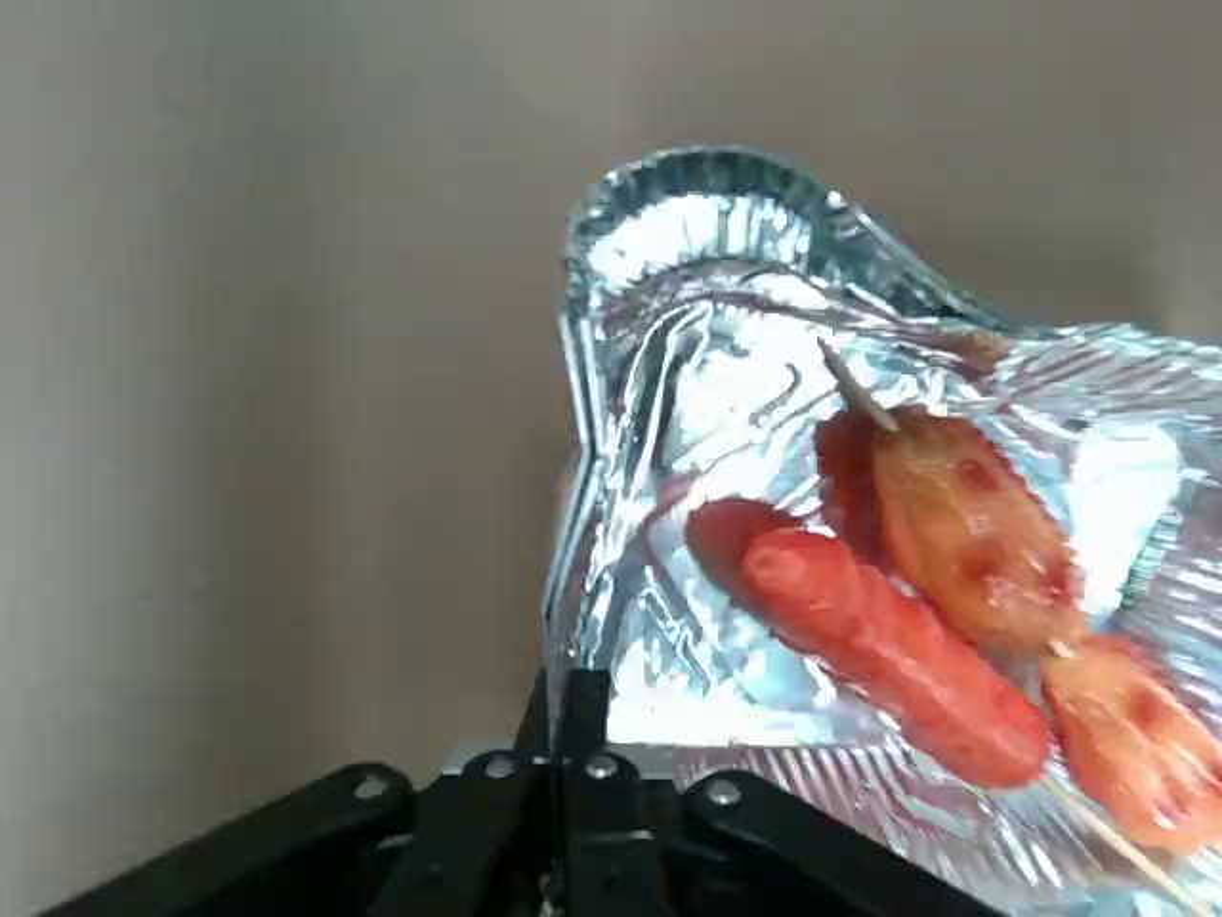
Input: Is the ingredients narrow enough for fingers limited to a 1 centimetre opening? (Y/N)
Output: N
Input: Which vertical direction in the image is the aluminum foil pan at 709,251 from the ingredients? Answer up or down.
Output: up
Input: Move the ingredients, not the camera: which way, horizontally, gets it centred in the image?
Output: left
